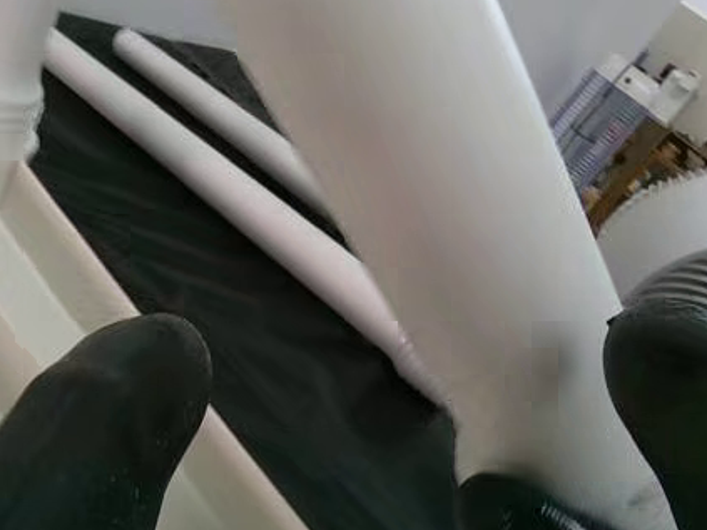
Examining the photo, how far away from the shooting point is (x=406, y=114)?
102 millimetres

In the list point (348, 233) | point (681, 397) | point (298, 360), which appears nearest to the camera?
point (681, 397)

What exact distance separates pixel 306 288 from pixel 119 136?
0.193 metres

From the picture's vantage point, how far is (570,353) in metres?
0.107

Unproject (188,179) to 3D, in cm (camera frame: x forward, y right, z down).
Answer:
(49.9, -12.1, -6.2)

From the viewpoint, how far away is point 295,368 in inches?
15.95

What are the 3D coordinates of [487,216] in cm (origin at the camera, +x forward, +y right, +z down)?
(10.2, 2.0, -0.7)

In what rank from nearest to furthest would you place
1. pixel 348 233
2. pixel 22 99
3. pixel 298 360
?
pixel 348 233 < pixel 22 99 < pixel 298 360

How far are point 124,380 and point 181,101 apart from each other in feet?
1.848

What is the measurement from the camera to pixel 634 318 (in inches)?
3.62

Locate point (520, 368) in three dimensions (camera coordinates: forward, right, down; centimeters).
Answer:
(10.7, 2.6, 1.6)

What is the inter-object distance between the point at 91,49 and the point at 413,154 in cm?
57.5

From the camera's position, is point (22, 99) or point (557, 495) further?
point (22, 99)

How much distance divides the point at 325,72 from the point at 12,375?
233 millimetres

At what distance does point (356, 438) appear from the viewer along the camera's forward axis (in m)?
0.380

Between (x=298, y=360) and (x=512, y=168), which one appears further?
(x=298, y=360)

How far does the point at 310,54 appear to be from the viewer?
10.4 cm

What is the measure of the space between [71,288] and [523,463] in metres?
0.260

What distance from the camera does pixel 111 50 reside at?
0.614 meters

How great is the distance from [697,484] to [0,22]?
300 mm

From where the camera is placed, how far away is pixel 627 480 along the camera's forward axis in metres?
0.108

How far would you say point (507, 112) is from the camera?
101 millimetres

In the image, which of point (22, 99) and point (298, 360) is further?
point (298, 360)
